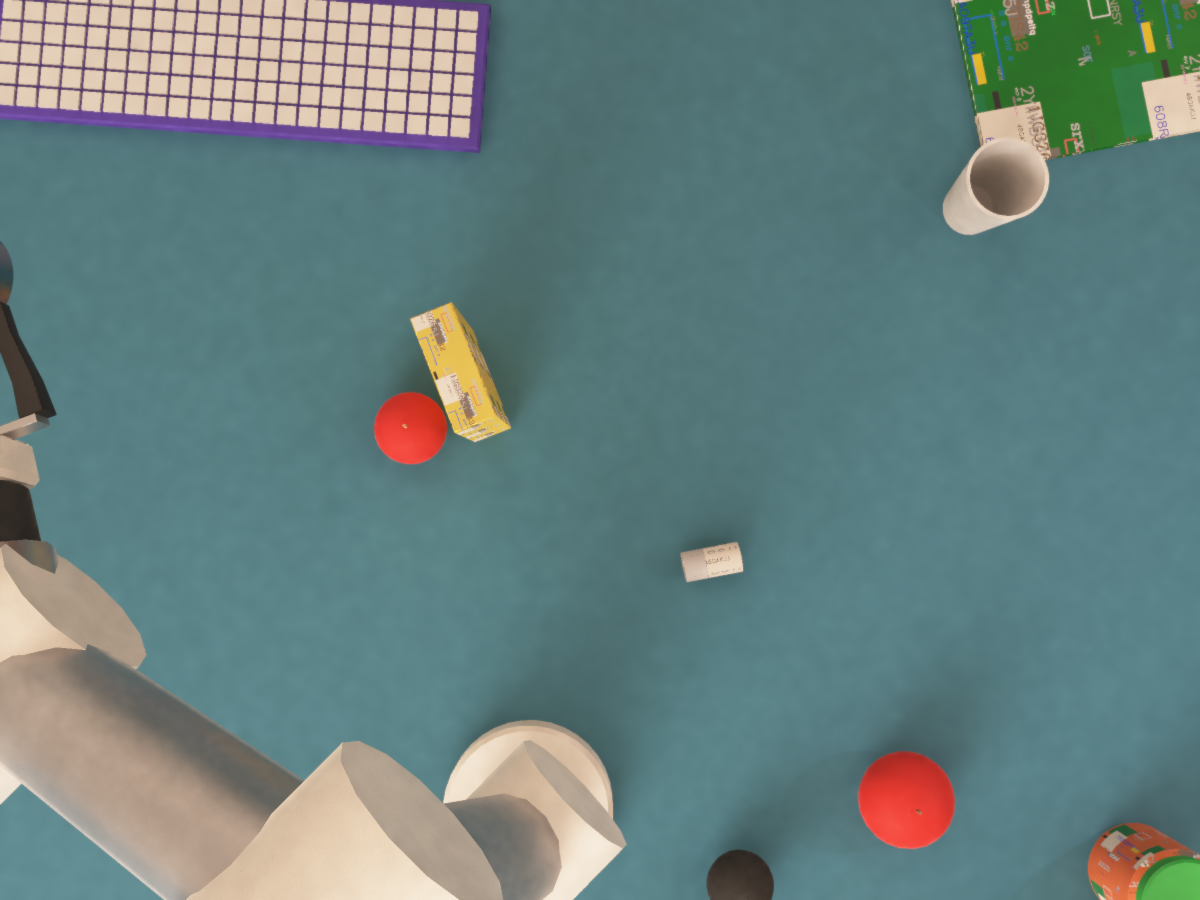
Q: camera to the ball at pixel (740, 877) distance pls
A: 104.9 centimetres
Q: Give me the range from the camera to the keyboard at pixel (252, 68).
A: 111.1 centimetres
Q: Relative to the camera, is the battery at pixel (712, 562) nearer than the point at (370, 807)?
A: no
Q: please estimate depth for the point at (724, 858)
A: 106.8 centimetres
